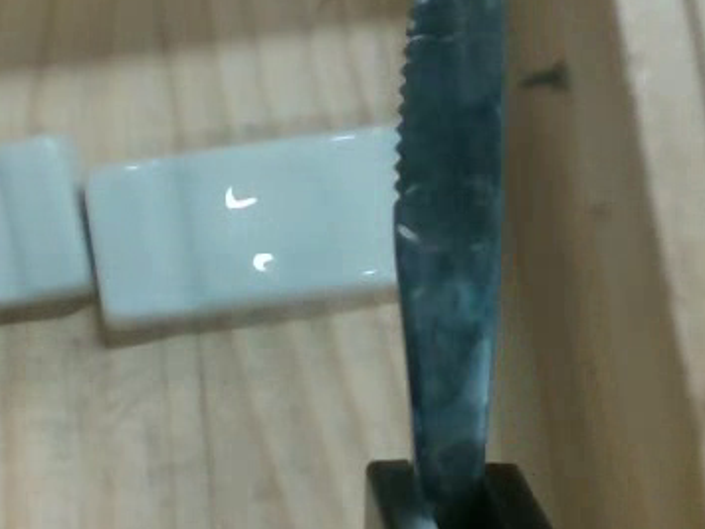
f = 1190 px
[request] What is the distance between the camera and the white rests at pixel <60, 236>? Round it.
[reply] 33 cm
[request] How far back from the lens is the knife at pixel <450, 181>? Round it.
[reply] 17 cm
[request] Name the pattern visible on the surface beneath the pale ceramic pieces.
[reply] Wood grain
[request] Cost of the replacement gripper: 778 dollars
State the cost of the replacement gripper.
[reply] The replacement gripper costs 778 dollars.
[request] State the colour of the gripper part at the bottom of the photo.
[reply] Black
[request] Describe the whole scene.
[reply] A metal knife with a serrated edge is held upright in a dark gripper at the bottom of the view. Behind it, two glossy, pale ceramic pieces sit in a row on a light wooden surface. The image is slightly blurry, and a wooden strip or edge runs along the right side.
